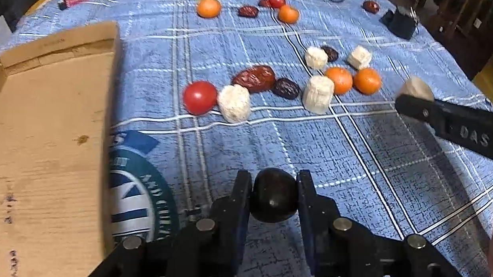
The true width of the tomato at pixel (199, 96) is 0.03 m.
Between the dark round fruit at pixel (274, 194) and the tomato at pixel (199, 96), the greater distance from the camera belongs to the tomato.
